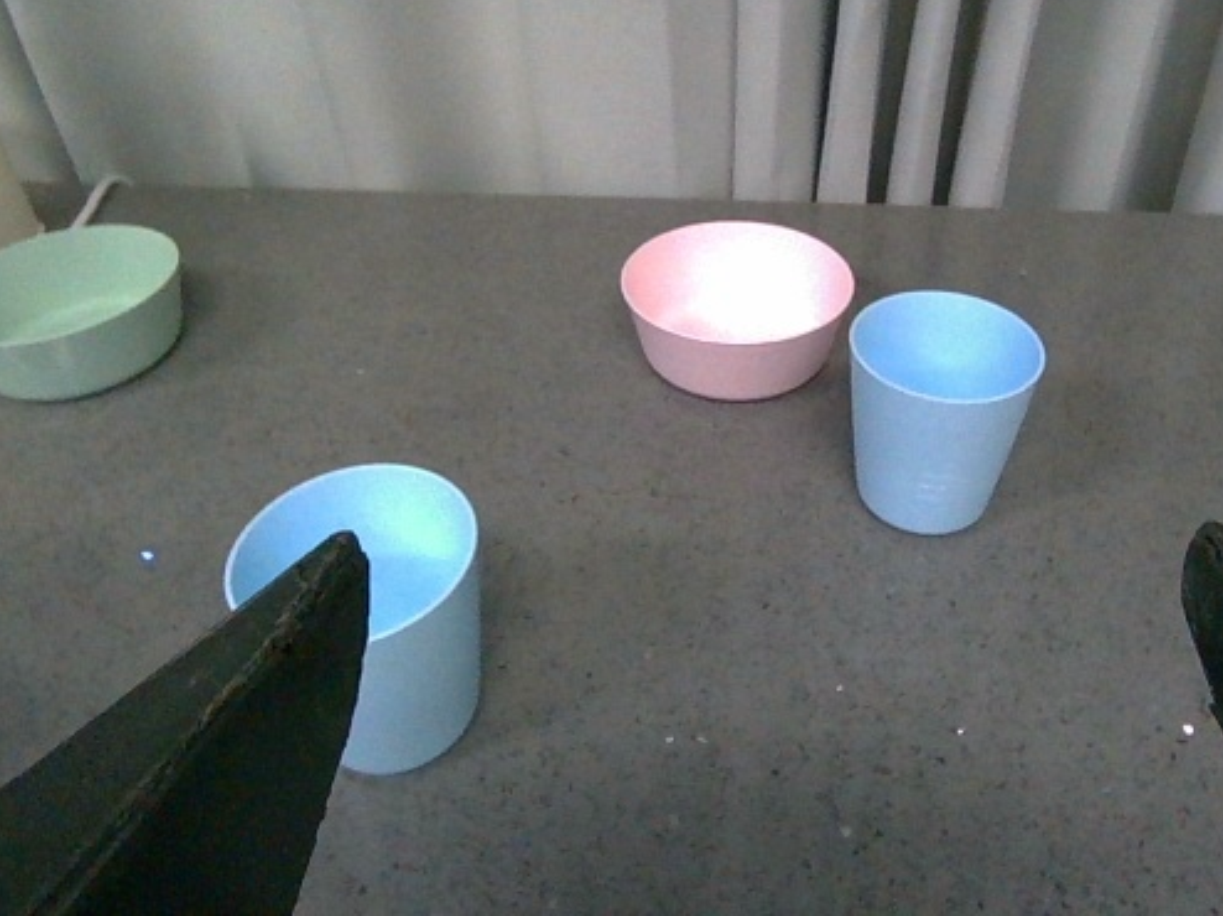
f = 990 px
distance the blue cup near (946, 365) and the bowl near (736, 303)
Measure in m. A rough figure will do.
about 0.15 metres
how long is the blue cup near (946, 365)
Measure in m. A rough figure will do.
about 0.10 metres
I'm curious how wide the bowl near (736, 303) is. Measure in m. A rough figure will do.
about 0.11 metres
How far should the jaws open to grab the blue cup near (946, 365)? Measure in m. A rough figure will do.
about 0.07 metres
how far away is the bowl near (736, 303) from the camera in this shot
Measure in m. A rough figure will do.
about 0.56 metres
